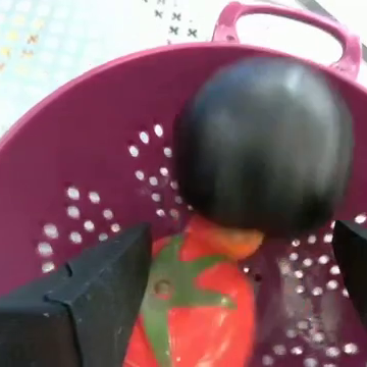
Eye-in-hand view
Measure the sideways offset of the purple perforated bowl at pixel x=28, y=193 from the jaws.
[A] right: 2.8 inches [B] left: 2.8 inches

B

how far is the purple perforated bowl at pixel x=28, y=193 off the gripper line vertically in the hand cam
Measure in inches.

Up: 0.6 inches.

